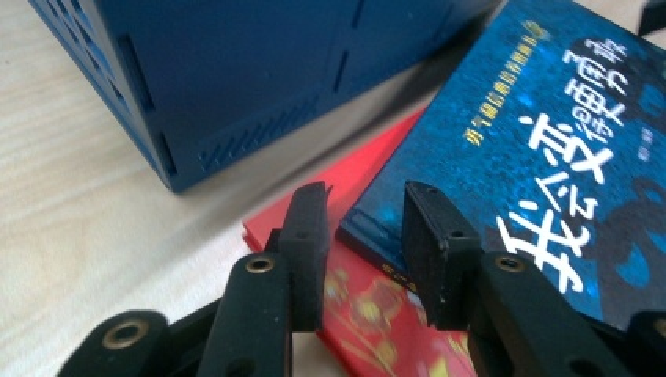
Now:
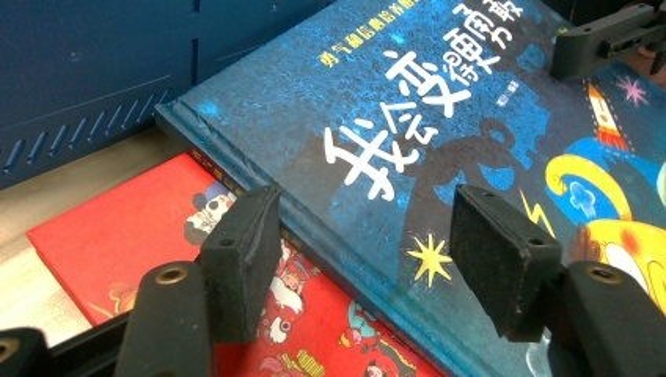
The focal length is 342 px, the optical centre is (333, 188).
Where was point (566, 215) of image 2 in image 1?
out of view
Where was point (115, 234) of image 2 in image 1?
hidden
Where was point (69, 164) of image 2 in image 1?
[241, 162]
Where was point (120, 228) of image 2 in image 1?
hidden
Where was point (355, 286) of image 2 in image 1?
hidden
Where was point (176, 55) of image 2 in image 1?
[332, 67]
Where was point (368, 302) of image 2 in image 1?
hidden
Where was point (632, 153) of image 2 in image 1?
out of view
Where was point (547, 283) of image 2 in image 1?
on the gripper
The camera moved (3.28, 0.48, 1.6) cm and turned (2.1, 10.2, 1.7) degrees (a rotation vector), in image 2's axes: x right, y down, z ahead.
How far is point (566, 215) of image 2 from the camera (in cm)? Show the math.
Match in image 1: out of view, so can't triangulate
Depth by eye ≈ 12.7 cm
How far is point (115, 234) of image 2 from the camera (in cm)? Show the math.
Match in image 1: hidden, so can't triangulate
Depth by eye ≈ 8.9 cm
